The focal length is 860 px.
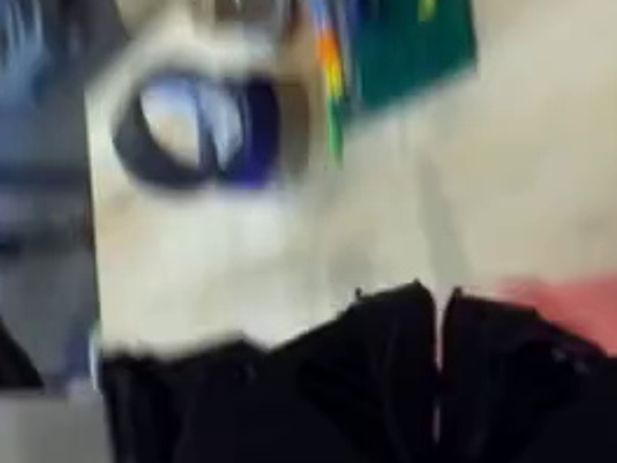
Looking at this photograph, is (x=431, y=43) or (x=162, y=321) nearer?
(x=431, y=43)

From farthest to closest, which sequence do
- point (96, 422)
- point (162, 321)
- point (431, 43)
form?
point (162, 321), point (431, 43), point (96, 422)

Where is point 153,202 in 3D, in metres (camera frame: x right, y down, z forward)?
(-0.166, -0.032, 0.969)

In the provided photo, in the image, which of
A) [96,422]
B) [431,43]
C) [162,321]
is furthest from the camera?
[162,321]

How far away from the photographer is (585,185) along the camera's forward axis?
44.3 centimetres

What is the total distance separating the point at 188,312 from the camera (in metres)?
0.893

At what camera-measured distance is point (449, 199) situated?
53.9 cm

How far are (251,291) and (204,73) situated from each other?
0.200 metres

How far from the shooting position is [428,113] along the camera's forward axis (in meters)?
0.556

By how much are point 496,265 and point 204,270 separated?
0.414 meters

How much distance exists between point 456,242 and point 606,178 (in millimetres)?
125

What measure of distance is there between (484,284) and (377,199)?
0.407 ft

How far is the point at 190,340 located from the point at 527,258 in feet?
1.582

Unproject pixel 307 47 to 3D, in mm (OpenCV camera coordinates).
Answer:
(1, -145, 686)

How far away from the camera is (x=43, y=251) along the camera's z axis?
3.390m

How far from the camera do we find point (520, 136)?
0.486m

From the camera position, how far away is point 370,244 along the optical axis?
617mm

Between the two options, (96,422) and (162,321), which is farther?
(162,321)

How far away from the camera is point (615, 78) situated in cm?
42.4

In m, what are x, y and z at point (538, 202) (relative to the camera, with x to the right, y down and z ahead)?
(0.131, -0.017, 0.474)

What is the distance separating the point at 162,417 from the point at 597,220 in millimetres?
257

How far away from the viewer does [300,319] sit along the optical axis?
0.704 metres
